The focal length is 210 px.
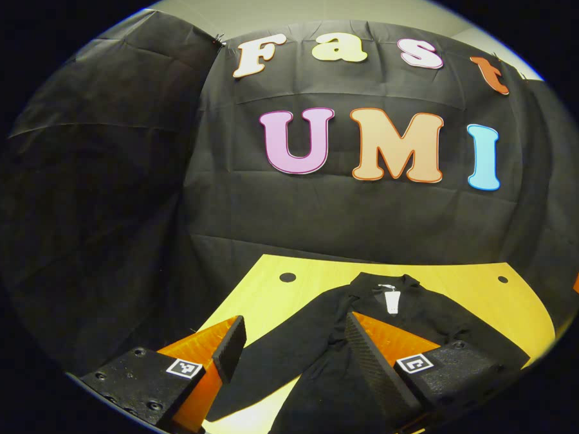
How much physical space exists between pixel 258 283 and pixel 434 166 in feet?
2.495

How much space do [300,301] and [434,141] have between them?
766 millimetres

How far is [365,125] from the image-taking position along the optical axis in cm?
63.2

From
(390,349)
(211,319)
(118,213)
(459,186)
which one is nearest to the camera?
(390,349)

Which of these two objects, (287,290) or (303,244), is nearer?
(287,290)

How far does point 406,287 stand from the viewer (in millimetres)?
461

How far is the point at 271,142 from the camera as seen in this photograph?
766mm

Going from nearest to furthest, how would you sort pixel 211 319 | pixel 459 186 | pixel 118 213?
pixel 211 319, pixel 118 213, pixel 459 186

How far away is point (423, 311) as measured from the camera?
0.363 metres

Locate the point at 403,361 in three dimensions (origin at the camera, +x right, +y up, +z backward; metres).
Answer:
(0.054, -0.078, -0.061)

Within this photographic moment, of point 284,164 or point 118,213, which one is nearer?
point 118,213

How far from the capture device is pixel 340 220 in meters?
0.760

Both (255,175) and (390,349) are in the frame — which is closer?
(390,349)

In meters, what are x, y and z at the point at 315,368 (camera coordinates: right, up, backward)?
(0.047, -0.318, -0.274)

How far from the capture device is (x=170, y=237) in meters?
0.749

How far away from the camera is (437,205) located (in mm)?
618

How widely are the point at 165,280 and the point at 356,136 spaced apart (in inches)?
37.89

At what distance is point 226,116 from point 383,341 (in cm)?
98.5

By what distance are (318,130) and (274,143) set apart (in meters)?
0.185

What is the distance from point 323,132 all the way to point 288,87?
276mm

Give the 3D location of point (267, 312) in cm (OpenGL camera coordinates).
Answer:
(-5.5, -27.0, -45.7)

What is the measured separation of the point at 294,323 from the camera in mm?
404

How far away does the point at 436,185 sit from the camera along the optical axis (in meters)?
0.605
